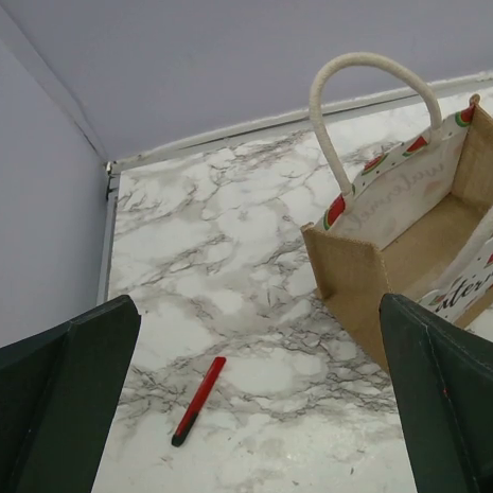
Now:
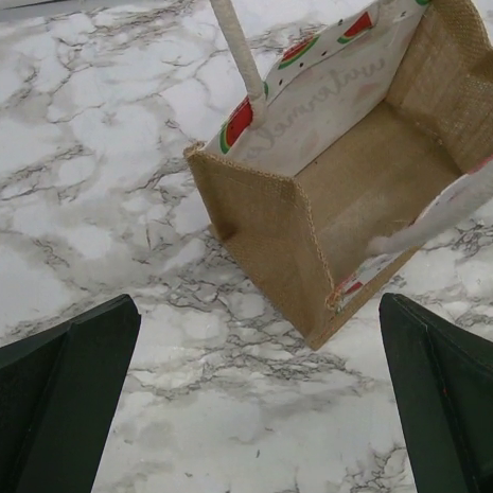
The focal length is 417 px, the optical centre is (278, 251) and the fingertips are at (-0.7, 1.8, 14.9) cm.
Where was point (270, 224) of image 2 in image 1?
[359, 282]
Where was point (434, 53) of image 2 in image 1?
[479, 157]
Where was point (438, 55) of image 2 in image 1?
[482, 158]
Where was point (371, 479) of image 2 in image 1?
out of view
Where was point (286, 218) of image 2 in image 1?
[370, 275]
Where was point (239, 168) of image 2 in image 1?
[335, 237]
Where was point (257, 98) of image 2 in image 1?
[347, 194]
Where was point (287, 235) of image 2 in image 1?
[371, 289]
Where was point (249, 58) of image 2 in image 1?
[341, 169]
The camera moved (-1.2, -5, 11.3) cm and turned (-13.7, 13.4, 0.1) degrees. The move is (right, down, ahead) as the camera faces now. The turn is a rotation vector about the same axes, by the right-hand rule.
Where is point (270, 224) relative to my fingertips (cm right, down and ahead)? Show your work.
In image 1: (359, 282)
Lens distortion: small
Corrected for the turn = (359, 282) rotated by (13.7, -13.4, -0.1) degrees = (260, 181)
Parallax in y = 181 − 224 = -43 px
Pixels from centre = 181 − 251 = -70 px
Depth = (focal length × move down − pixels from centre × move ahead) / parallax = (417 × (-5) − (-70) × 11.3) / (-43) = (-2085 − (-791)) / (-43) = -1294 / (-43) = 30.1 cm
Right of the camera = (x − centre x) × depth / focal length = (270 − 278) × 30.1 / 417 = -0.6 cm
Down from the camera = (y − centre y) × depth / focal length = (224 − 251) × 30.1 / 417 = -1.9 cm
Offset = (right, down, depth) − fingertips = (-0.6, -1.9, 30.1) − (-0.7, 1.8, 14.9) = (0.1, -3.7, 15.2) cm
Between the fingers? no
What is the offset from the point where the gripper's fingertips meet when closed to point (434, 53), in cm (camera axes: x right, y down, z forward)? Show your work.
In image 1: (479, 157)
Lens distortion: small
Corrected for the turn = (479, 157) rotated by (13.7, -13.4, -0.1) degrees = (380, 56)
Parallax in x = 380 − 434 = -54 px
Pixels from centre = 380 − 278 = 102 px
Depth = (focal length × move right − pixels from centre × move ahead) / parallax = (417 × (-1.2) − 102 × 11.3) / (-54) = (-500.4 − 1152.6) / (-54) = -1653 / (-54) = 30.6 cm
Right of the camera ≈ 11.6 cm
Down from the camera ≈ -14.7 cm
Offset = (right, down, depth) − fingertips = (11.6, -14.7, 30.6) − (-0.7, 1.8, 14.9) = (12.3, -16.5, 15.7) cm
Between the fingers? no
